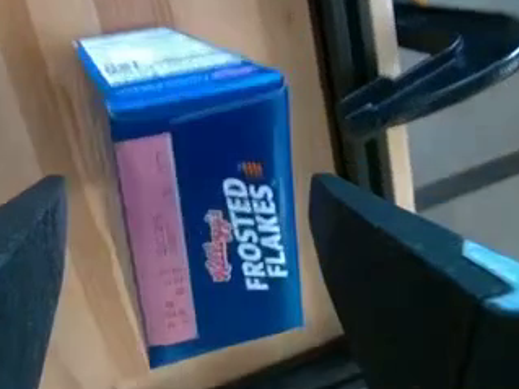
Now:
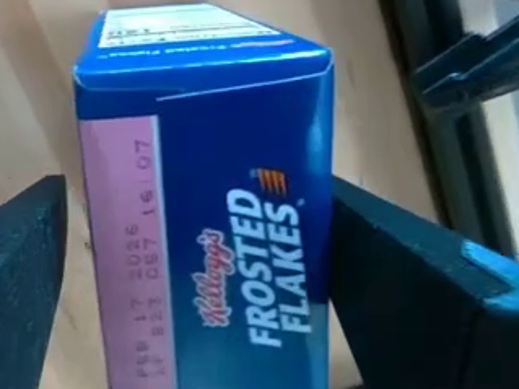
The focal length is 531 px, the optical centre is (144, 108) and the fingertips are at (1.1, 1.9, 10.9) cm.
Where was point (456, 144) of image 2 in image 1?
[364, 158]
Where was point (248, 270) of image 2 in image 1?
[241, 236]
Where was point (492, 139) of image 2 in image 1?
[390, 156]
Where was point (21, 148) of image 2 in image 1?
[4, 138]
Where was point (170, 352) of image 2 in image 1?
[190, 305]
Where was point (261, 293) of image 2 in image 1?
[251, 252]
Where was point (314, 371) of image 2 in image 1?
[291, 303]
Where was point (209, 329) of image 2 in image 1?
[217, 284]
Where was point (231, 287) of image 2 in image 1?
[230, 250]
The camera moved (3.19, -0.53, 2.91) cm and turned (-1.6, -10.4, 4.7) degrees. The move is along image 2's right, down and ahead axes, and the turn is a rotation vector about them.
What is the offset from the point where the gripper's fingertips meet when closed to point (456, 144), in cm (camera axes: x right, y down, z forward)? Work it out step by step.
Same point in image 1: (364, 158)
Lens distortion: small
With the camera's turn undone = (364, 158) rotated by (1.6, 10.4, -4.7) degrees = (490, 123)
Parallax in x = 490 - 456 = 34 px
Pixels from centre = 490 - 144 = 346 px
Depth = (focal length * move right - pixels from centre * move ahead) / parallax = (531 * 3.19 - 346 * 2.91) / 34 = (1693.89 - 1006.86) / 34 = 687.03 / 34 = 20.2 cm
Right of the camera ~ 12.0 cm
Down from the camera ~ 1.4 cm
From the fingertips = (right, down, depth) - fingertips = (12.0, 1.4, 20.2) - (1.1, 1.9, 10.9) = (10.9, -0.5, 9.3) cm
If I closed now, would that point be between the fingertips? no
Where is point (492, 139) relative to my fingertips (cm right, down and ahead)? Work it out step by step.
Same point in image 1: (390, 156)
Lens distortion: small
With the camera's turn undone = (390, 156) rotated by (1.6, 10.4, -4.7) degrees = (522, 119)
Parallax in x = 522 - 492 = 30 px
Pixels from centre = 522 - 144 = 378 px
Depth = (focal length * move right - pixels from centre * move ahead) / parallax = (531 * 3.19 - 378 * 2.91) / 30 = (1693.89 - 1099.98) / 30 = 593.91 / 30 = 19.8 cm
Right of the camera = (x - centre x) * depth / focal length = (492 - 144) * 19.8 / 531 = 13.0 cm
Down from the camera = (y - centre y) * depth / focal length = (139 - 108) * 19.8 / 531 = 1.2 cm
From the fingertips = (right, down, depth) - fingertips = (13.0, 1.2, 19.8) - (1.1, 1.9, 10.9) = (11.9, -0.7, 8.9) cm
If I closed now, would that point be between the fingertips? no
